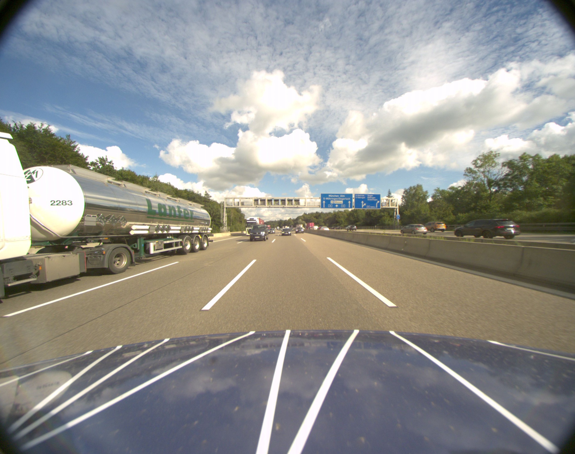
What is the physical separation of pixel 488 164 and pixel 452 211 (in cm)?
2118

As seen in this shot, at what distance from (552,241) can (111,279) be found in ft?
85.0

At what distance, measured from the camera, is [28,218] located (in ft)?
16.2

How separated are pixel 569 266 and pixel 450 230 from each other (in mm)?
31856

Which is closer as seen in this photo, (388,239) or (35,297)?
(35,297)

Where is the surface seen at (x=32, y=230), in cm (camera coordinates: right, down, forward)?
(-632, 3, 498)

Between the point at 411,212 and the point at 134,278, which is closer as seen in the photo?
the point at 134,278

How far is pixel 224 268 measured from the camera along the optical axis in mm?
8510

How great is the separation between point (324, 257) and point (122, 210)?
29.4 ft

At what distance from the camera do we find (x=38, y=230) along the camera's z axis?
510 centimetres

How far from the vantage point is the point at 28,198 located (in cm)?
494

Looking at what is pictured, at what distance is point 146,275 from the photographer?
7.62 meters

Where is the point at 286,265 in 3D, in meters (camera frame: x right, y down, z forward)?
(-0.08, 1.58, 8.92)

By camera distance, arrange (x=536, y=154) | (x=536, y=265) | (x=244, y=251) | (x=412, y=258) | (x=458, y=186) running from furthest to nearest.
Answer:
(x=458, y=186) > (x=536, y=154) > (x=244, y=251) > (x=412, y=258) > (x=536, y=265)

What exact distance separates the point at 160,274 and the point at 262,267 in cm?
388

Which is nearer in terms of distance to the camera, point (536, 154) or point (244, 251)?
point (244, 251)

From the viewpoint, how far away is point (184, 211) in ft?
41.6

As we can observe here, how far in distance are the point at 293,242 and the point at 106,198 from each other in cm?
1588

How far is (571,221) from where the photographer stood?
23.4 metres

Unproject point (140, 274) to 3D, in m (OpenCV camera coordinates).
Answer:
(-5.84, 1.77, 7.96)

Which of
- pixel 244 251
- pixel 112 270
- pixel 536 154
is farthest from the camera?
pixel 536 154

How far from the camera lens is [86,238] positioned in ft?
22.8

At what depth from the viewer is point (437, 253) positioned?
8455 millimetres
